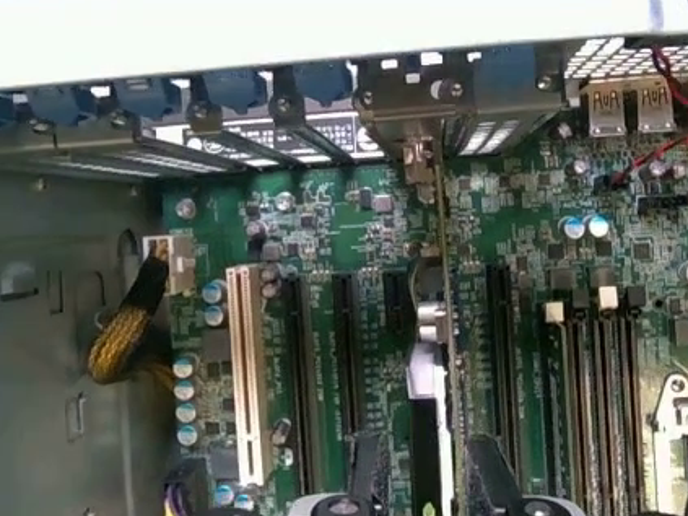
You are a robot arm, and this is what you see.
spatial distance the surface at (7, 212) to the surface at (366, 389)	148 millimeters
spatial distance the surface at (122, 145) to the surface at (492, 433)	180 millimeters
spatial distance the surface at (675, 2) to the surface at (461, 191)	156 millimeters
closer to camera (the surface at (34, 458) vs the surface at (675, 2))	the surface at (675, 2)
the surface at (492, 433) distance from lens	259 millimeters
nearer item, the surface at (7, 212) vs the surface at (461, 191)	the surface at (7, 212)
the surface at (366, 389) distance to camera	266 millimeters
